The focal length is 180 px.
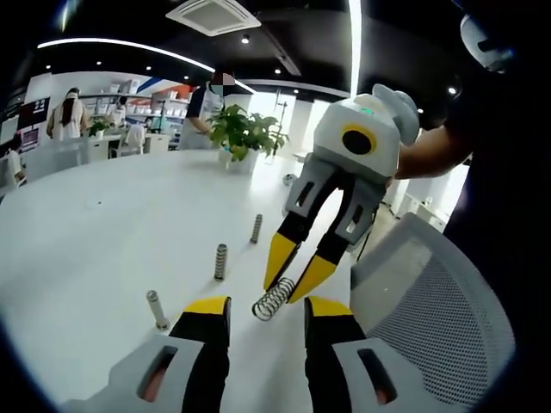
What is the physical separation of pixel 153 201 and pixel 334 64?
14.927 feet

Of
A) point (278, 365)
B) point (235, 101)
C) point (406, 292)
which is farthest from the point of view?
point (235, 101)

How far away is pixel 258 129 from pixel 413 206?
390.8 cm

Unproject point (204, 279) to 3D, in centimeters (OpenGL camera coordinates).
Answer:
(-9.6, -9.2, -23.3)

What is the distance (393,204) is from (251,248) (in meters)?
5.194

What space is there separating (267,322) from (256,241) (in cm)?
17.9

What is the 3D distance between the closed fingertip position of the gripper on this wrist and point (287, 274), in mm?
177

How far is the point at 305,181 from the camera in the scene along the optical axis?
6.38 inches

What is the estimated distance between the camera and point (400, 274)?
0.234 m

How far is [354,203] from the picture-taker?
5.85 inches

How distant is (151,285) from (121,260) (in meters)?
0.076

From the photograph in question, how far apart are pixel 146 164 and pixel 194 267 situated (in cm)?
74.8

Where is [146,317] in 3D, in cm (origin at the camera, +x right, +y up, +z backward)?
(-14.4, -11.9, -14.6)

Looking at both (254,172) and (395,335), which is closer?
(395,335)

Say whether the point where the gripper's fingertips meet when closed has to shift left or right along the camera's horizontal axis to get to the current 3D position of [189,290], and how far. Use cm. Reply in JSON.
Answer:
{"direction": "left", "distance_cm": 11.3}

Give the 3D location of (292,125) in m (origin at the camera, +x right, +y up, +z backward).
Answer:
(0.579, 2.647, -4.947)

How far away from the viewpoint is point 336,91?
400.8 cm

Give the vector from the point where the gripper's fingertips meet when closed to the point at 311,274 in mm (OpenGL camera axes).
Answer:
(27, 12, -20)

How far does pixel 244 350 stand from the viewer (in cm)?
15.2

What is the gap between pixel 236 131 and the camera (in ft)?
2.405

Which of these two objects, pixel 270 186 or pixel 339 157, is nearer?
pixel 339 157

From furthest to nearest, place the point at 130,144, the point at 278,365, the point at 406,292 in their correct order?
the point at 130,144, the point at 406,292, the point at 278,365

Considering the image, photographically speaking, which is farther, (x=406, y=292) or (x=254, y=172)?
(x=254, y=172)

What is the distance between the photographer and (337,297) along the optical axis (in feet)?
0.833

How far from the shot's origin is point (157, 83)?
3.277 m

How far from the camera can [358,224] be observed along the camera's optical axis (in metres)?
0.142

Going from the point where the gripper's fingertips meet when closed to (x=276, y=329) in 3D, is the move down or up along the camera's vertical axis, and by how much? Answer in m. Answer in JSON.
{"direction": "down", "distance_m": 0.079}
